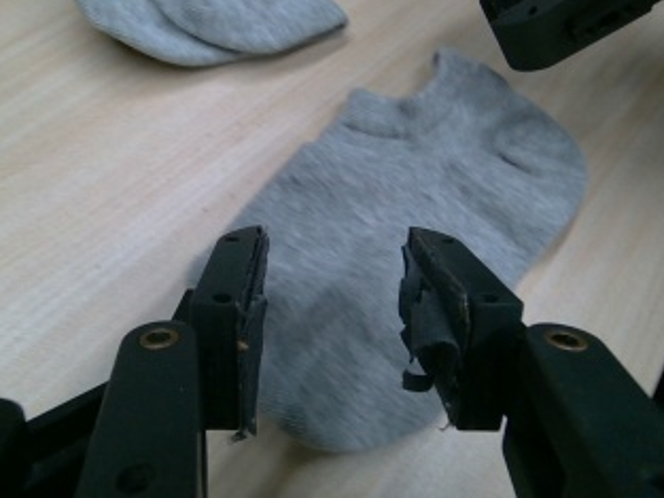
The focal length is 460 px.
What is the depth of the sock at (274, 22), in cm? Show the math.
Actual size ≈ 6.4 cm
Opposite edges: (175, 22), (344, 22)
Size in pixels = 344 − 175 = 169 px
Depth = focal length × actual size ÷ size in pixels = 460 × 6.4 ÷ 169 = 17.4 cm
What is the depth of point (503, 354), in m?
0.072
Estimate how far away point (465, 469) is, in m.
0.117
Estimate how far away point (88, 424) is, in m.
0.066
